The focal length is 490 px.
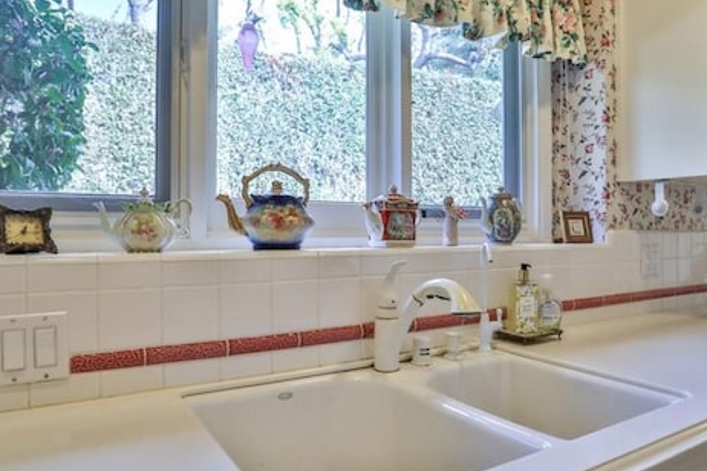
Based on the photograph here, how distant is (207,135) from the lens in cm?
120

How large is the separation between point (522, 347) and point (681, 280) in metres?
1.06

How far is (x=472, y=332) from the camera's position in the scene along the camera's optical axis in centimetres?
129

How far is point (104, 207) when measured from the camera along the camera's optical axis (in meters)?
1.06

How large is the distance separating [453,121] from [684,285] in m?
1.14

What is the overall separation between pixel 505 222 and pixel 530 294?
0.84 feet

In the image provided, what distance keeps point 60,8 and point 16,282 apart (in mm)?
649

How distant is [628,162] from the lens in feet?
5.55

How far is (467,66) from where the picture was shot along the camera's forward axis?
1699mm

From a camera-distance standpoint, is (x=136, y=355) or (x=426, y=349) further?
(x=426, y=349)

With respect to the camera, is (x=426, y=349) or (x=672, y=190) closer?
(x=426, y=349)

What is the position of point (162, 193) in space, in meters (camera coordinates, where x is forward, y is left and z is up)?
(1.17, 0.46, 0.10)

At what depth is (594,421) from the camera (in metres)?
1.00

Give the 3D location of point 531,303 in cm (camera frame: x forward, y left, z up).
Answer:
(132, -48, -19)

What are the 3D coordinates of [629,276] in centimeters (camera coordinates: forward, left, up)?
(170, -96, -14)

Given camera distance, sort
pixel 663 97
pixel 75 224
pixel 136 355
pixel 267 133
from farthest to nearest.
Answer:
1. pixel 663 97
2. pixel 267 133
3. pixel 75 224
4. pixel 136 355

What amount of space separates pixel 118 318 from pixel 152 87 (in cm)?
59

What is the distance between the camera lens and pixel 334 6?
145cm

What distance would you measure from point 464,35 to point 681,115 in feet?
2.45

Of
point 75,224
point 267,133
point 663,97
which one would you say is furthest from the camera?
point 663,97

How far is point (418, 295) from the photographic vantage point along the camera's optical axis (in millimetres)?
1028

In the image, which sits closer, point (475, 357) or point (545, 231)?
point (475, 357)

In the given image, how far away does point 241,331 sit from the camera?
98 centimetres
